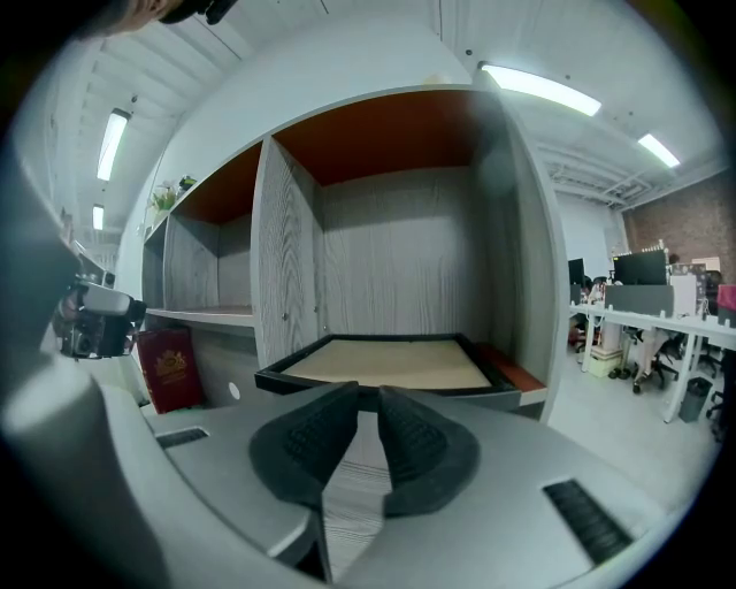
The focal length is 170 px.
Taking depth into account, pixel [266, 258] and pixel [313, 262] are 3.4 inches apart.
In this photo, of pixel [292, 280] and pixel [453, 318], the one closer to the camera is pixel [292, 280].
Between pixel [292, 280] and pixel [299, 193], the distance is 4.7 inches.
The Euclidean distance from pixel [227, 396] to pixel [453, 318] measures 23.3 inches.
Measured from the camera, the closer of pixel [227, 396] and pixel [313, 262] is pixel [313, 262].
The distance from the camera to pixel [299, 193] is 8.1 inches.
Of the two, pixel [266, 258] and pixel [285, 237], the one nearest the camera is pixel [266, 258].
